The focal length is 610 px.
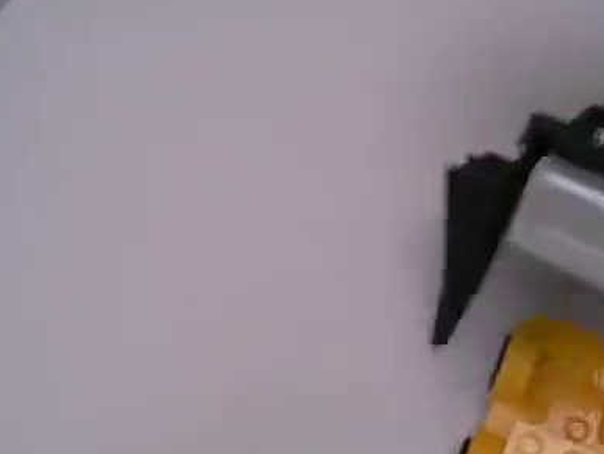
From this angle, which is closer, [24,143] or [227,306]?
[227,306]

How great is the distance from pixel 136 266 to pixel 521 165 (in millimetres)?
203

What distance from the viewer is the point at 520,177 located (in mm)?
223

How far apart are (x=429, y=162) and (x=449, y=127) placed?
23 mm

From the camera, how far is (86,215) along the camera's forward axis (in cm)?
34.9

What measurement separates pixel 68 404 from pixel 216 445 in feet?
0.265

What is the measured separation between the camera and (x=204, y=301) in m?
0.310

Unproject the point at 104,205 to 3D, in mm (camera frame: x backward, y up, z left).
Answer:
(-350, 11, 110)

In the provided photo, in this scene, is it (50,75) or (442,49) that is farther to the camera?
(50,75)

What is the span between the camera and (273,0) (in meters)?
0.392

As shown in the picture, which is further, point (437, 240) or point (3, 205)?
point (3, 205)

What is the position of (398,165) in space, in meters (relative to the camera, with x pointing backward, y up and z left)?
(-0.321, 0.032, -0.051)

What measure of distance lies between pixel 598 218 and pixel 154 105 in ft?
0.907

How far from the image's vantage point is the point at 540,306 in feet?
0.898

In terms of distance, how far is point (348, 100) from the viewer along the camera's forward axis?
0.346 metres

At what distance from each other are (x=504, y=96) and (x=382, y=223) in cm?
9.7

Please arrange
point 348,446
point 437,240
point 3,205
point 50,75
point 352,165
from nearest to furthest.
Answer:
point 348,446, point 437,240, point 352,165, point 3,205, point 50,75

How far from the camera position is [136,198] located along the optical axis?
347 millimetres

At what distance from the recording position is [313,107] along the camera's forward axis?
1.145 ft

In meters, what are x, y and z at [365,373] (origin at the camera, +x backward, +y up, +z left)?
(-0.277, -0.068, -0.029)

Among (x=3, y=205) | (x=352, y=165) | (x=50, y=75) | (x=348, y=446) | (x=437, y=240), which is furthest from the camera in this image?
(x=50, y=75)

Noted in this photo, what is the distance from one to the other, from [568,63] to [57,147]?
296 millimetres

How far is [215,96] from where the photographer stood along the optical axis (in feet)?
1.205
